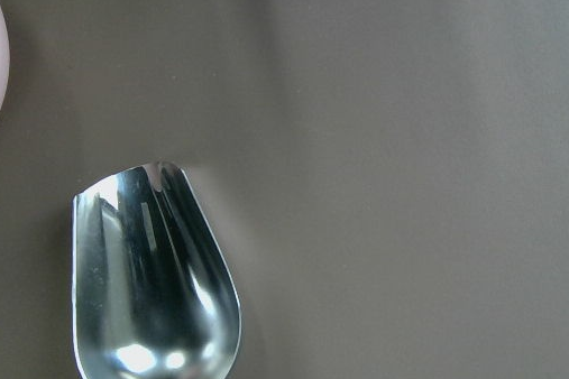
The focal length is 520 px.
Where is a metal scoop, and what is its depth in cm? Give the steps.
Location: (156, 305)
Edge pixels: (73, 312), (239, 312)
Apparent size = 239 − 73 = 166 px
Real size ≈ 9.8 cm
Depth = focal length × real size ÷ apparent size = 520 × 9.8 ÷ 166 = 30.7 cm
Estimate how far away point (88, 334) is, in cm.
29.8
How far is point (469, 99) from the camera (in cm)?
32.7
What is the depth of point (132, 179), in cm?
32.1
